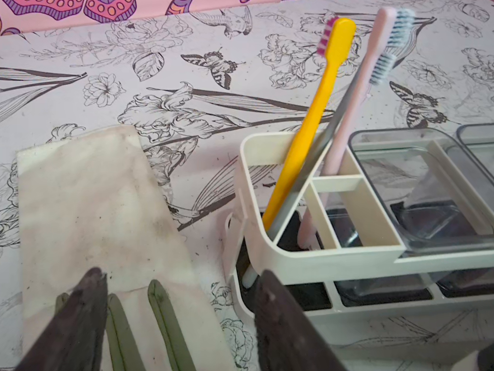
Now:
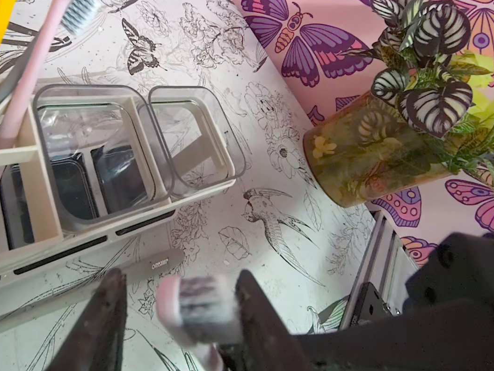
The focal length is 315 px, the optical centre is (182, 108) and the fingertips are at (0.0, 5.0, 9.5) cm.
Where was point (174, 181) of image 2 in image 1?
out of view
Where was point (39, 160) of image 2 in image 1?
[367, 186]
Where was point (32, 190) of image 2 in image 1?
[360, 213]
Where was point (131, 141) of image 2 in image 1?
[443, 191]
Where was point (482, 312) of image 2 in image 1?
out of view
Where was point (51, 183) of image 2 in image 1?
[381, 203]
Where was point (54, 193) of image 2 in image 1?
[384, 213]
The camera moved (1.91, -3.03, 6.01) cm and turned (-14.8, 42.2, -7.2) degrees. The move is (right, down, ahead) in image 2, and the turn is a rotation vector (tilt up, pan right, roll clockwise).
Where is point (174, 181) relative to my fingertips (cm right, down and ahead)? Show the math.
Same point in image 1: out of view, so can't triangulate
Estimated depth ≈ 20.2 cm
Right of the camera ≈ -0.5 cm
Down from the camera ≈ 4.3 cm
From the fingertips = (right, down, depth) − fingertips = (-0.5, 4.3, 20.2) − (0.0, 5.0, 9.5) = (-0.5, -0.7, 10.7) cm
If I closed now, would that point be between the fingertips? no
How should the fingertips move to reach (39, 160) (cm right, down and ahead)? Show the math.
Same point in image 1: (367, 186)
Lens distortion: small
With the camera's turn undone = (367, 186) rotated by (14.8, -42.2, 7.2) degrees = (110, 101)
Parallax in x = 110 − 39 = 71 px
Pixels from centre = 110 − 182 = -72 px
Depth = (focal length × move right − pixels from centre × move ahead) / parallax = (315 × 1.91 − (-72) × 6.01) / 71 = (601.65 − (-432.72)) / 71 = 1034.37 / 71 = 14.6 cm
Right of the camera ≈ -6.6 cm
Down from the camera ≈ 2.2 cm
From the fingertips = (right, down, depth) − fingertips = (-6.6, 2.2, 14.6) − (0.0, 5.0, 9.5) = (-6.6, -2.8, 5.1) cm
If I closed now, would that point be between the fingertips? no
